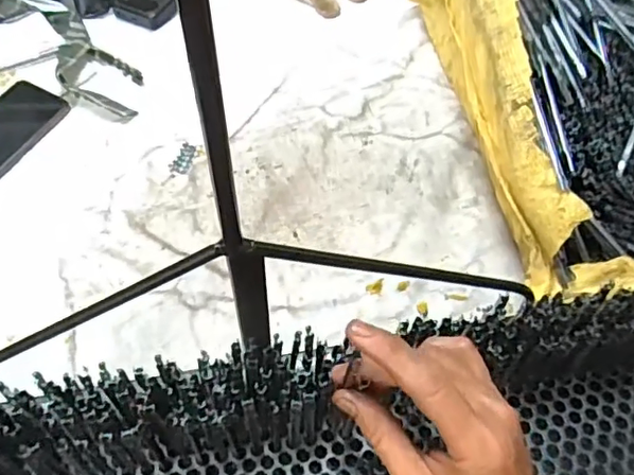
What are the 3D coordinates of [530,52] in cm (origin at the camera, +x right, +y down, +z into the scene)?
(18.9, -16.4, 52.2)

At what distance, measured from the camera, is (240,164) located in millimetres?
615

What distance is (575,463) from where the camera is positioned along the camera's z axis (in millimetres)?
390

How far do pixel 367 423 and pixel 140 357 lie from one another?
0.26 metres

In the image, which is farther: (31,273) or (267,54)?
(267,54)

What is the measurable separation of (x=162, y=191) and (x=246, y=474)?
1.028ft

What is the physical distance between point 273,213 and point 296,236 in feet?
0.11

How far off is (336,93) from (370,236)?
197mm

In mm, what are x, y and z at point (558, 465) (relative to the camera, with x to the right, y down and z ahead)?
(153, 145, 389)

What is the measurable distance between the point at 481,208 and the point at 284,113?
0.24 meters

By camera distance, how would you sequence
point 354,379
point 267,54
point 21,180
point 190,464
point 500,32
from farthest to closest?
point 267,54, point 21,180, point 500,32, point 190,464, point 354,379

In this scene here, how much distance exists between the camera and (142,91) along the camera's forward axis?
684 mm

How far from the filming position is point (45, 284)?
0.53m

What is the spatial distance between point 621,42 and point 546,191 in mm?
175

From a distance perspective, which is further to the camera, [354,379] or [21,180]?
[21,180]

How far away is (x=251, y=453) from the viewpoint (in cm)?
38.8

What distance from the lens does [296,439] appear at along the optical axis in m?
0.39

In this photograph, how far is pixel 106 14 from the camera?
2.499 ft

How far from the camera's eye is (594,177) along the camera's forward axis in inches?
19.56

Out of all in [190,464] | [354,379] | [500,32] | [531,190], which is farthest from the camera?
[500,32]

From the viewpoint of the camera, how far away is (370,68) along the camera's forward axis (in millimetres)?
706

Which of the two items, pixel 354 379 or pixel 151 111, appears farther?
pixel 151 111

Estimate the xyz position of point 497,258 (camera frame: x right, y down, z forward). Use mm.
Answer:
(171, 19, 567)
